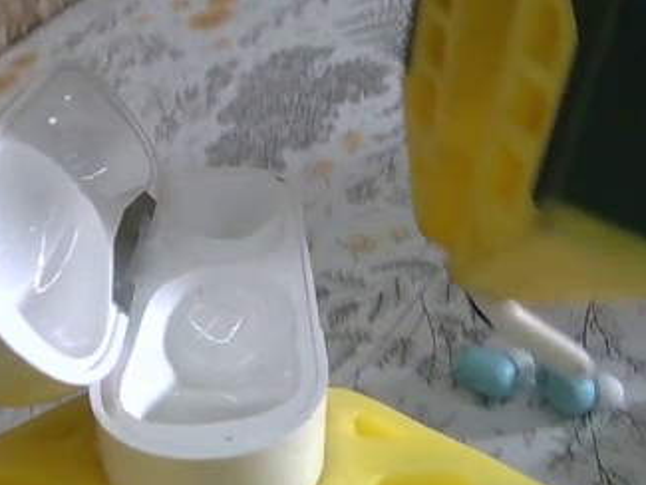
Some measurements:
Operator: Which would the camera see as farther away: the point at (x=340, y=26) or the charging case near (x=205, y=366)?
Robot: the point at (x=340, y=26)
Operator: Which lies at a shorter distance from the camera: the point at (x=495, y=42) or the point at (x=199, y=452)?
Robot: the point at (x=199, y=452)
Operator: For this photo, is the point at (x=386, y=158) or the point at (x=561, y=275) closer to the camera?
Robot: the point at (x=561, y=275)
Operator: If you measured from the camera, would the point at (x=114, y=321) or the point at (x=428, y=160) be closer?
Robot: the point at (x=114, y=321)
